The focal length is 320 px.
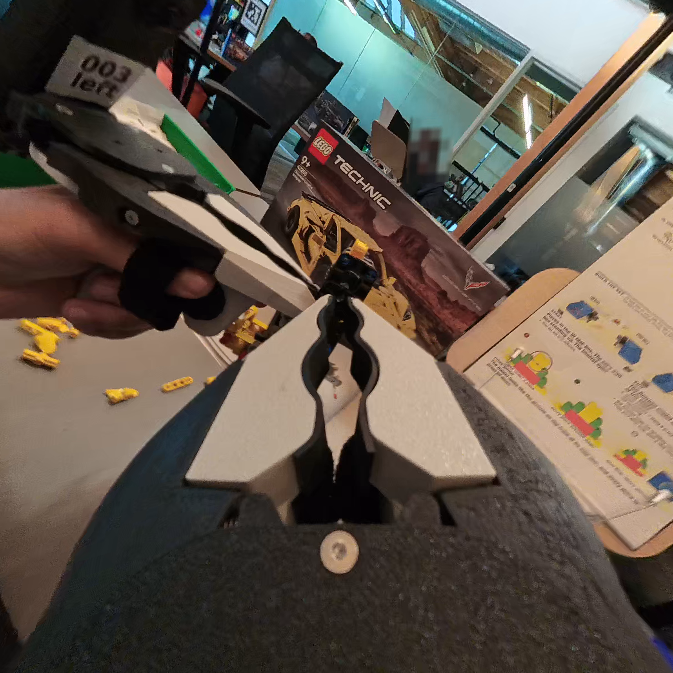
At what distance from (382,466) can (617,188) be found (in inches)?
172.92

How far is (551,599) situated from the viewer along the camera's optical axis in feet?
0.14

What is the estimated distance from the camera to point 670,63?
2.50 metres

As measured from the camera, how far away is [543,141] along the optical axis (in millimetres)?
2224

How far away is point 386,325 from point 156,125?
669 mm

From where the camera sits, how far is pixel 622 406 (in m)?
0.40

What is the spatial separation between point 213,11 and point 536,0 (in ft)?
9.79

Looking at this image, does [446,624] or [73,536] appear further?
[73,536]

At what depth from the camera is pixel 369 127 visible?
13.255ft

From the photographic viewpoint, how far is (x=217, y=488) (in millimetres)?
64

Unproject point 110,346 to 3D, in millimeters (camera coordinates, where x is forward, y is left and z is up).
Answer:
(323, 226, -10)

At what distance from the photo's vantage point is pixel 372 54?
12.826 ft

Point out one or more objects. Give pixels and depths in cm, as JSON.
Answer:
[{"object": "desk", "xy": [70, 426], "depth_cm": 25.8}]

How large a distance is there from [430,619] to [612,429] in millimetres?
503

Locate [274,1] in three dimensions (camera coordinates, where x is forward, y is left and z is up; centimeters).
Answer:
(441.3, 86.0, 470.3)

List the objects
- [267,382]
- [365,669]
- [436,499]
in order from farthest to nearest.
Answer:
[267,382] > [436,499] > [365,669]

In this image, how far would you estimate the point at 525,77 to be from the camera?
3184mm

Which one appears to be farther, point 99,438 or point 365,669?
point 99,438
